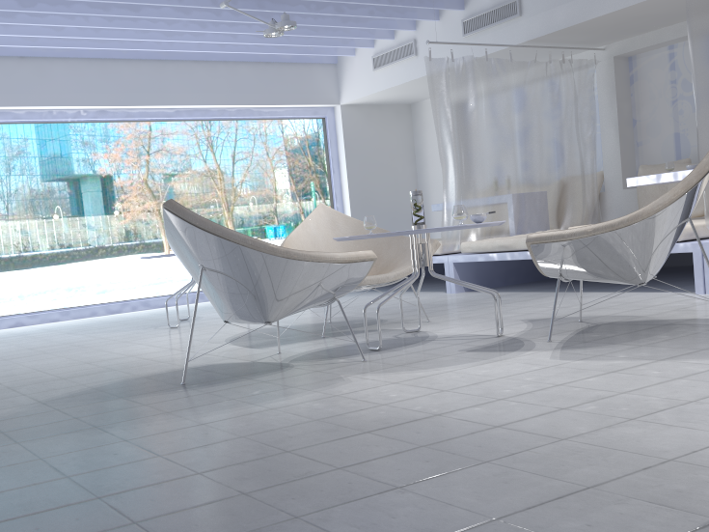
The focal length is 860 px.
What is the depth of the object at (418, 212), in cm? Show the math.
Edge pixels: (416, 189), (419, 229)
True span ≈ 19.2 cm
Span in the image = √((419 - 416)² + (229 - 189)²) = 40 px
Distance from the camera = focal length · true span / span in the image = 860 · 19.2 / 40 = 412.8 cm
